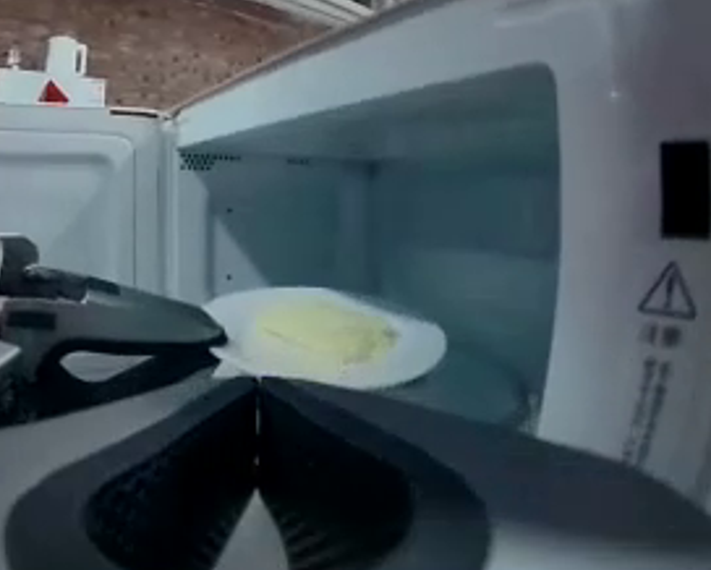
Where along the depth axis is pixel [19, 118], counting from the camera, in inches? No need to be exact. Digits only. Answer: 7
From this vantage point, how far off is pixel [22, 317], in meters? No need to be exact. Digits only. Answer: 0.12
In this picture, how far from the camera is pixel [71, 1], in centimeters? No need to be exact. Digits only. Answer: 152
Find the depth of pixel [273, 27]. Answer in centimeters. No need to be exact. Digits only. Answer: 257
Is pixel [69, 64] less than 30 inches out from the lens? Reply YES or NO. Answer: NO.
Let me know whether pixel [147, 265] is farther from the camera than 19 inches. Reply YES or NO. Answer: NO.
